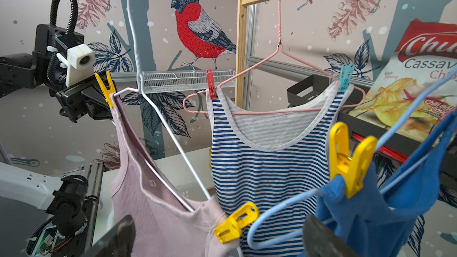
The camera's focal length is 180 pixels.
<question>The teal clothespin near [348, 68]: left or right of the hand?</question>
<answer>Right</answer>
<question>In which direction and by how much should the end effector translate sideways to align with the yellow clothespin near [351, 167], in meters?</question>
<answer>Right by 0.086 metres</answer>
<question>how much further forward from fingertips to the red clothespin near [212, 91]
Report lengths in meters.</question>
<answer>0.298 metres</answer>
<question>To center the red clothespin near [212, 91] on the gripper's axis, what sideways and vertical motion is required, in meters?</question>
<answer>Left by 0.014 metres / down by 0.027 metres</answer>
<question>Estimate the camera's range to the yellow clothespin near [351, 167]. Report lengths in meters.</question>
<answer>0.117 metres</answer>
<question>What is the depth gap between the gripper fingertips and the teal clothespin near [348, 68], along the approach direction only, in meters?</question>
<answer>0.316 metres</answer>
